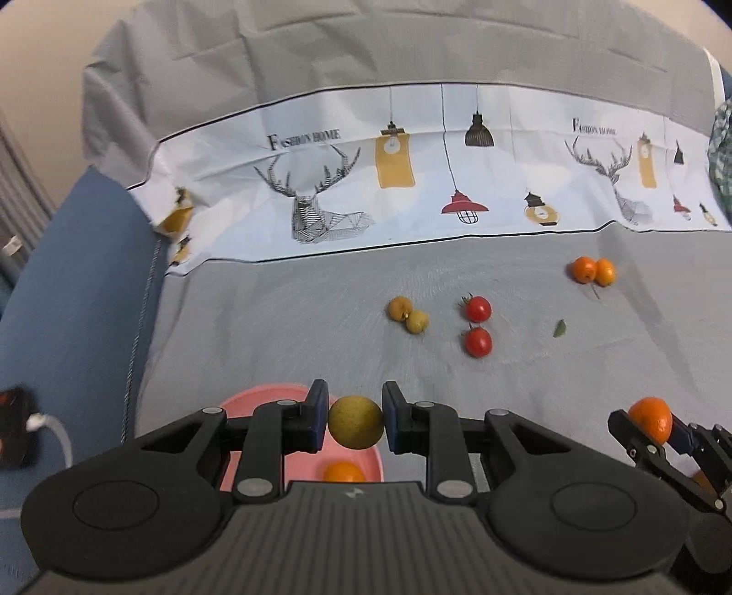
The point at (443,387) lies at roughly 35.6 cm from the camera.
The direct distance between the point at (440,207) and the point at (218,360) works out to 40.0 cm.
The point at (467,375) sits 36.2 cm from the camera.
